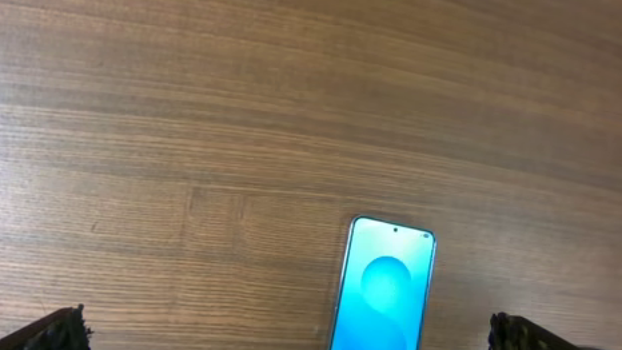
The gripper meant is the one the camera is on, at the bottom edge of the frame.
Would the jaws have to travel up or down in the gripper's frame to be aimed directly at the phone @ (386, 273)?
down
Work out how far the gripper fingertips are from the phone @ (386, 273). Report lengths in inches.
9.6 inches
